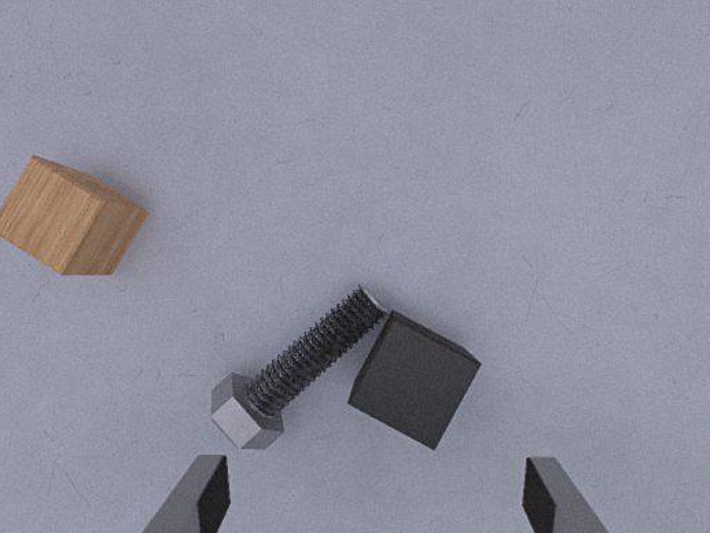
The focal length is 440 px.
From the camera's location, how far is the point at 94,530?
217 mm

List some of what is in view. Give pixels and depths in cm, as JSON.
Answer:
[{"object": "bolt", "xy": [290, 374], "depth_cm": 18.8}, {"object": "cube", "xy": [67, 219], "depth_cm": 18.4}, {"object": "block", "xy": [414, 379], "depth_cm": 16.9}]

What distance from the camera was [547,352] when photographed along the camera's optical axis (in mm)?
203

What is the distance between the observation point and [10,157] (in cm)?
22.4

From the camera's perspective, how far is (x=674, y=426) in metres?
0.198

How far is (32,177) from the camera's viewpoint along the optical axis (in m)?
0.185

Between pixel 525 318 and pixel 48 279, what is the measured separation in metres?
0.232

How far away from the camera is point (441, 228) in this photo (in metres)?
0.208

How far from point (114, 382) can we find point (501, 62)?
24.2 cm

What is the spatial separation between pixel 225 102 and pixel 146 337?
0.120m

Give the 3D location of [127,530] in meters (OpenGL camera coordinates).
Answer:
(-0.112, -0.130, -0.216)

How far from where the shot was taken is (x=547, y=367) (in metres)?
0.203

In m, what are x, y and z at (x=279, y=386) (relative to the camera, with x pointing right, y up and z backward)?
(-0.032, -0.052, -0.188)

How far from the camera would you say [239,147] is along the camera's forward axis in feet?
0.709

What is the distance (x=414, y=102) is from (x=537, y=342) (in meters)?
0.129
